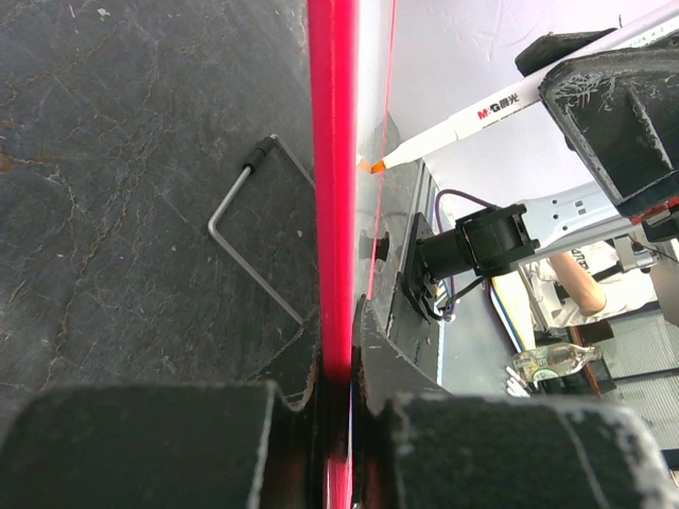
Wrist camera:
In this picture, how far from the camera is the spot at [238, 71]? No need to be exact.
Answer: 36 centimetres
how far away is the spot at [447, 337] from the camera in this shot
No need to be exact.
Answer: 60 centimetres
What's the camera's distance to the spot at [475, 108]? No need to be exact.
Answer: 15 centimetres
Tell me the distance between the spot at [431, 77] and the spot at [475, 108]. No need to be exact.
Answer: 67 centimetres
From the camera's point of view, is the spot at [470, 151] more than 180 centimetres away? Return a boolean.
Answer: false
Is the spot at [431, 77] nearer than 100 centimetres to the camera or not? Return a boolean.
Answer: true
